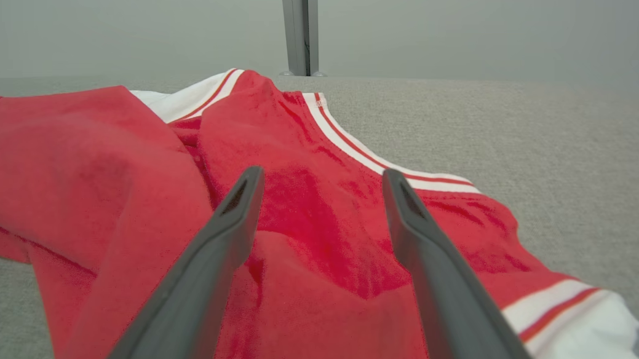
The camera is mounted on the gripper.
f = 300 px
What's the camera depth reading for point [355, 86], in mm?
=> 310 mm
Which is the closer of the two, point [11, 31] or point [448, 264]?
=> Point [448, 264]
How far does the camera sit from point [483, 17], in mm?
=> 507 mm
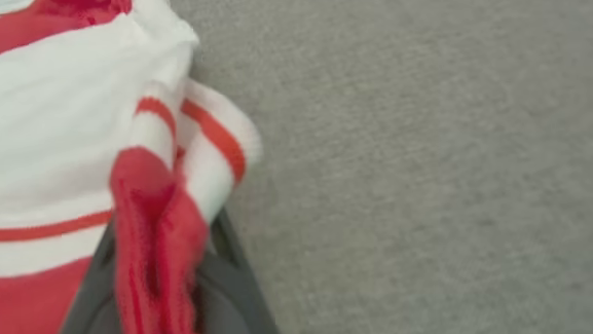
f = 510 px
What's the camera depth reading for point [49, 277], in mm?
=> 110 mm
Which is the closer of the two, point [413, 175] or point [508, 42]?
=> Point [413, 175]
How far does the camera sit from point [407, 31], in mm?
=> 184 mm
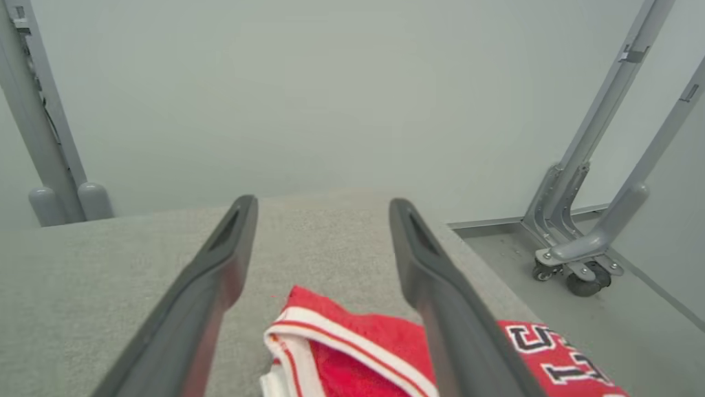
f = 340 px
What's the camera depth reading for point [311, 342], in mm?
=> 196 mm
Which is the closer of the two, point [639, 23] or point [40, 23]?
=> Point [40, 23]
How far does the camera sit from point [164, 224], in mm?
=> 314 mm
